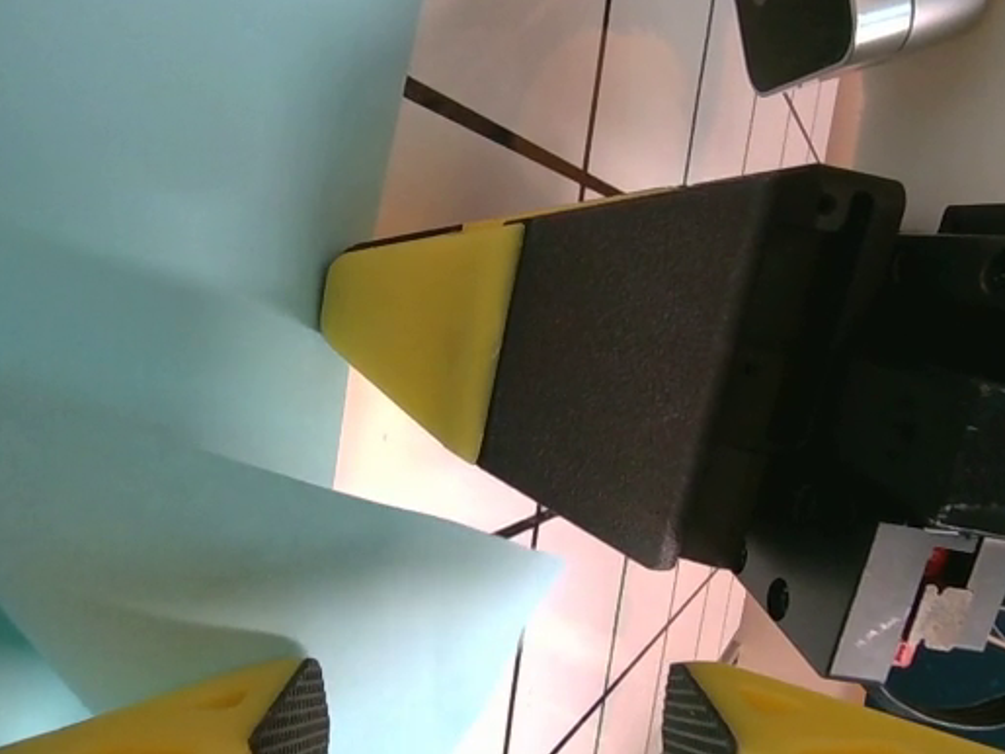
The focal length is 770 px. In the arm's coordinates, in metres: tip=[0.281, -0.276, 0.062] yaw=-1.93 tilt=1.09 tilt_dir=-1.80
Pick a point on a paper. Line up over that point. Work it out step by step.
Paper: pixel (157, 565)
Spot straight below the gripper: (188, 584)
Error right in the image ≈ -0.005 m
Error up in the image ≈ 0.007 m
Image right, in the arm's axes = (cos(yaw), sin(yaw)) = (cos(-1.93), sin(-1.93)) = (-0.352, -0.936)
Image up, in the arm's axes = (-sin(yaw), cos(yaw)) = (0.936, -0.352)
Move = error right × image right + error up × image up = -0.005 × (-0.352, -0.936) + 0.007 × (0.936, -0.352) = (0.008, 0.002) m
Goal = tip + move = (0.281, -0.276) + (0.008, 0.002) = (0.289, -0.274) m
Distance to move = √(0.008² + 0.002²) = 0.008 m
Lined up before moving (within 0.02 m)? 0.008 < 0.02, so yes
